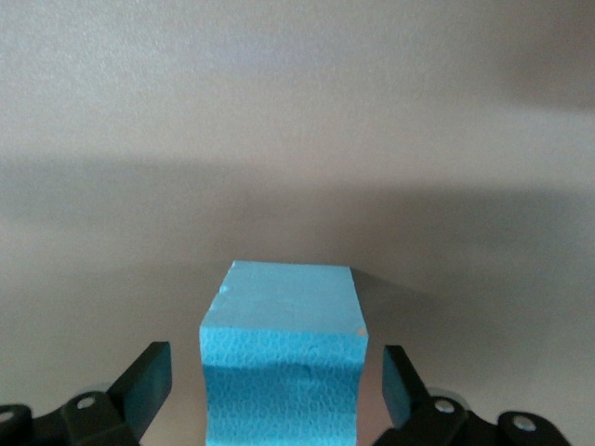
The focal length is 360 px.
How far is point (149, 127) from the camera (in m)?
0.163
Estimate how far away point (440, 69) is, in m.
0.155
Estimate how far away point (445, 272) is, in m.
0.181
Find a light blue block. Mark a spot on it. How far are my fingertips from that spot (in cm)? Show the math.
Where the fingertips would meet: pixel (277, 363), depth ≈ 16.4 cm
Light blue block: pixel (284, 334), depth ≈ 12.3 cm
Forward = object depth − fingertip depth = 12.3 − 16.4 = -4.1 cm
Right of the fingertips ≈ 0.5 cm
Down from the fingertips ≈ -2.6 cm
Total distance = √(forward² + right² + down²) = √((-4.1)² + 0.5² + (-2.6)²) = 4.9 cm
